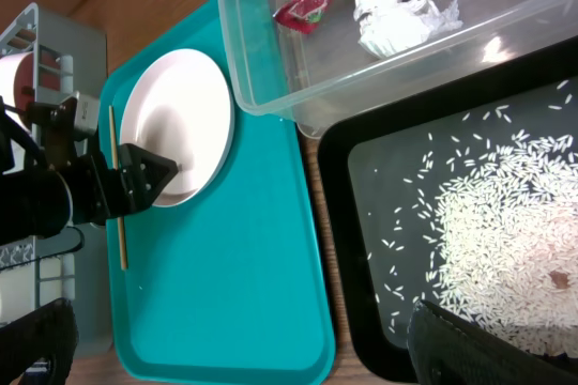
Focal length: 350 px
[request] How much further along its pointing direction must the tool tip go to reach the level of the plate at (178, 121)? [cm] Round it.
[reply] about 35 cm
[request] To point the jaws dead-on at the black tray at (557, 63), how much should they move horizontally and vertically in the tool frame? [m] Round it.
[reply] right by 0.19 m, then up by 0.06 m
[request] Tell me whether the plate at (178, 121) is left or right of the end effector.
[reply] left
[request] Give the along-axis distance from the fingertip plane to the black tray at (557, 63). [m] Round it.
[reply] about 0.15 m
